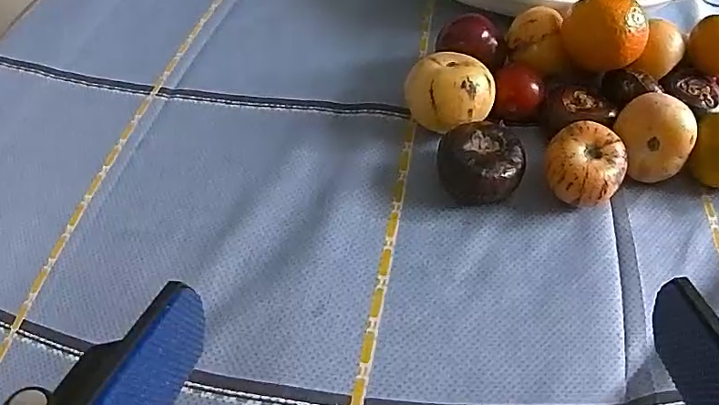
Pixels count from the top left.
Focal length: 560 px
the dark purple fruit @ <480, 158> how wide
I need it in inches.

1.6 in.

The dark purple fruit @ <480, 158> — depth, in inches?

9.9 in.

